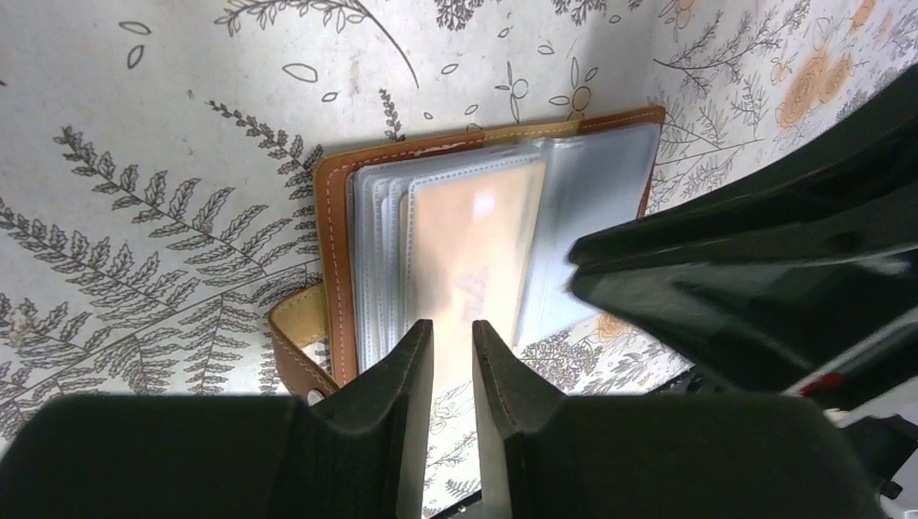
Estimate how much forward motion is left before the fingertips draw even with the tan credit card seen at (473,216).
1.2 inches
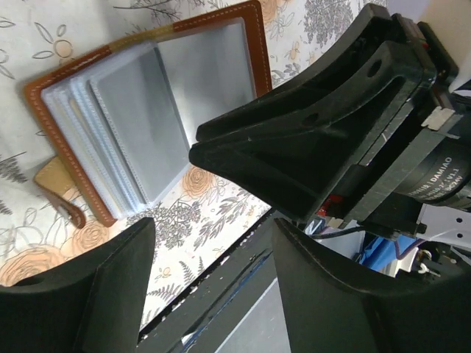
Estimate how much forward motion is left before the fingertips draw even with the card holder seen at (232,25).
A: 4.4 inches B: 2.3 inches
A: 4.4 inches
